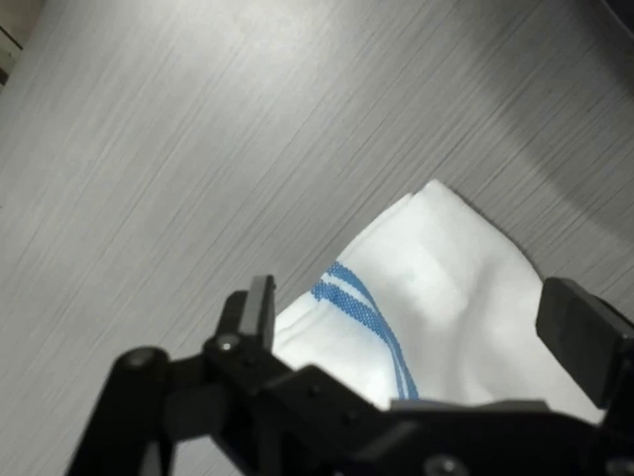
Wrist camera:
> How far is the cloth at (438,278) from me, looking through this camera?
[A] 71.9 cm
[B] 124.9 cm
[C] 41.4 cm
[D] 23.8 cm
D
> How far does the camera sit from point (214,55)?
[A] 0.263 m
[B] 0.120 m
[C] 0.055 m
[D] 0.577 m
A
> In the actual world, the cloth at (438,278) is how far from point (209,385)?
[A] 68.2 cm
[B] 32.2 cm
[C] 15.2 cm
C
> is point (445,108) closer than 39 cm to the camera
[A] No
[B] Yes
B
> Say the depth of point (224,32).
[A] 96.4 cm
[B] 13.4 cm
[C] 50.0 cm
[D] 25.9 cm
D
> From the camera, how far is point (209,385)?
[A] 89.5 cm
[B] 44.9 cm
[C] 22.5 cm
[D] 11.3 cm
D
